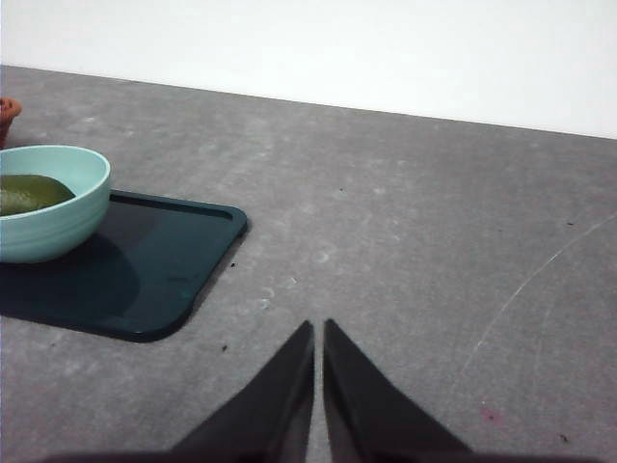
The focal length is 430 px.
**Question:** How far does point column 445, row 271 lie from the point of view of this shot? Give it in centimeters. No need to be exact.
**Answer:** 35

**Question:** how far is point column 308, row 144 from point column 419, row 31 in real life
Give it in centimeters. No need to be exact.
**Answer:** 25

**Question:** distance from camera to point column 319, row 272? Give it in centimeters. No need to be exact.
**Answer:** 34

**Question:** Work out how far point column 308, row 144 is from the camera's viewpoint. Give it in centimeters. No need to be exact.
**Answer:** 56

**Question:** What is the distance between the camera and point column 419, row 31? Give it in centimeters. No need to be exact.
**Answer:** 63

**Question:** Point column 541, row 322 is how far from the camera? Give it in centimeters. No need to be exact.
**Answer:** 30

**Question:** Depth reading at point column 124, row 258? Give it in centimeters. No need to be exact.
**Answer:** 33

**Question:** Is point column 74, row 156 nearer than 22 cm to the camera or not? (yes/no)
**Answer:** no

